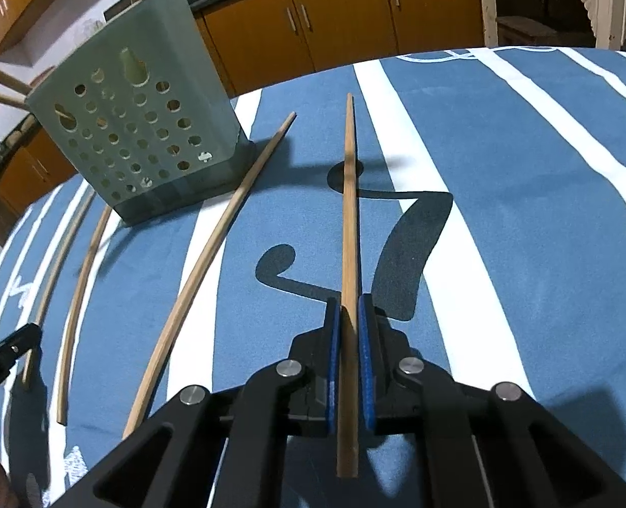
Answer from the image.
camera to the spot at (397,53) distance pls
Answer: roughly 114 cm
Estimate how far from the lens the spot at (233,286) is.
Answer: roughly 16 cm
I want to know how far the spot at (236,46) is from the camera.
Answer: roughly 110 cm
